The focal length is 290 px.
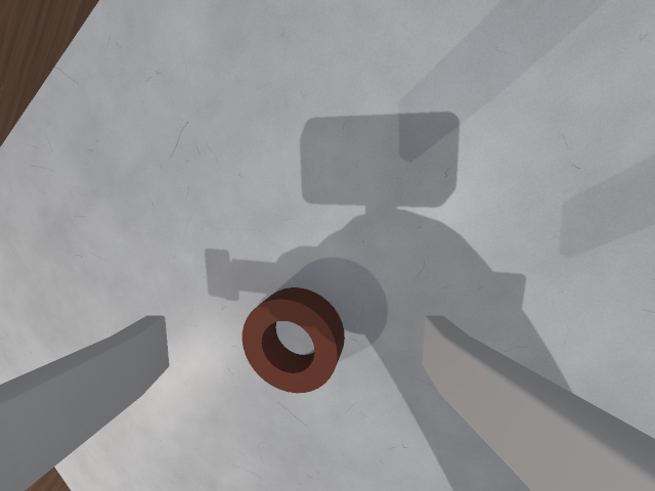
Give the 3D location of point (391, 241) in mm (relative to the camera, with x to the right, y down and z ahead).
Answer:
(34, -2, 154)

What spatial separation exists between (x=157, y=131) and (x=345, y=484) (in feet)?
0.853

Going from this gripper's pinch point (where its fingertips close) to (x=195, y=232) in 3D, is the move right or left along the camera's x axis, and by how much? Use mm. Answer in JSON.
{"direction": "left", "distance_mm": 72}

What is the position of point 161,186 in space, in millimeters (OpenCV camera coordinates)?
(-107, -38, 186)

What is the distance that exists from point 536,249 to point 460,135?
6.5 cm

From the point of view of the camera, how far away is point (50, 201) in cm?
21.5

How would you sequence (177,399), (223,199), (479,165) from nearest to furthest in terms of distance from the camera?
(479,165) < (223,199) < (177,399)

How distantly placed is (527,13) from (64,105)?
26.9 cm

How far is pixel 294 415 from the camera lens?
195mm

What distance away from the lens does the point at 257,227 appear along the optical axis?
6.84 inches

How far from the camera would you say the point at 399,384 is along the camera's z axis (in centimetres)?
16.9

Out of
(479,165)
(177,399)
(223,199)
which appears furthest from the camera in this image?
(177,399)

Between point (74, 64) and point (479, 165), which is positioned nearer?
point (479, 165)

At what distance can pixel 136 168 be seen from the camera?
0.618 ft

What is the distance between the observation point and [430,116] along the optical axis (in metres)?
0.137

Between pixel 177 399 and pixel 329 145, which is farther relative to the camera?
pixel 177 399

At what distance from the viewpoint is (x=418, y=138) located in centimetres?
14.1

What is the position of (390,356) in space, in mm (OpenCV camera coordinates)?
(36, 64, 167)

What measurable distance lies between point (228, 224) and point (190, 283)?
0.173 feet

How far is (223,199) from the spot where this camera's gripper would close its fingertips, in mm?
102

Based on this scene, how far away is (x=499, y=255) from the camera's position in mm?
141

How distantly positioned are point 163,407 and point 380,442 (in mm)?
169

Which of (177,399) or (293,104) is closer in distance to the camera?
(293,104)

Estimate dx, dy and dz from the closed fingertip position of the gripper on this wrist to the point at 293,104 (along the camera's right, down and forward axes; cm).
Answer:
(-0.6, -11.4, 3.5)

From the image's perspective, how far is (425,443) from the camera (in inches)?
6.80

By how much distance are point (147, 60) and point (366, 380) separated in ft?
0.756

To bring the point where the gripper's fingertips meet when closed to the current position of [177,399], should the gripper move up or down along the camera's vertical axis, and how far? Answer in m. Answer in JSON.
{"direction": "down", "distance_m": 0.078}
